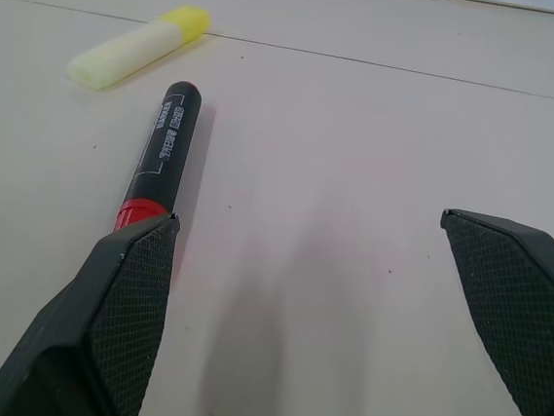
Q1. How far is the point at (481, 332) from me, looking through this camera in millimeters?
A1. 82 mm

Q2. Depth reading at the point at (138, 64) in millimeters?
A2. 224 mm

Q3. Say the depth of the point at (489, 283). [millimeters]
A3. 81 mm

